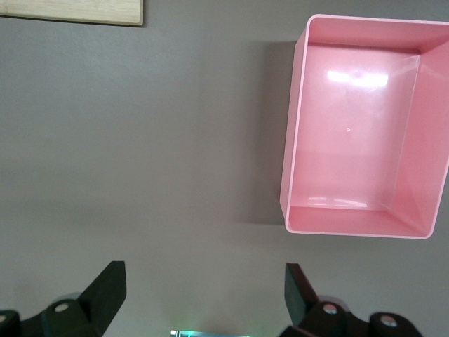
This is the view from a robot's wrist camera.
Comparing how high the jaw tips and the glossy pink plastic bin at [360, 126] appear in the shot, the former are lower.
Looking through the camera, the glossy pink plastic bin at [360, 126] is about 0.500 m away.
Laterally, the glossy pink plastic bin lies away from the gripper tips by 0.263 m to the right.
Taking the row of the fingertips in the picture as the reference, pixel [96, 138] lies above it.
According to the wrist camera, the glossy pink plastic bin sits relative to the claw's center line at 0.101 m up.
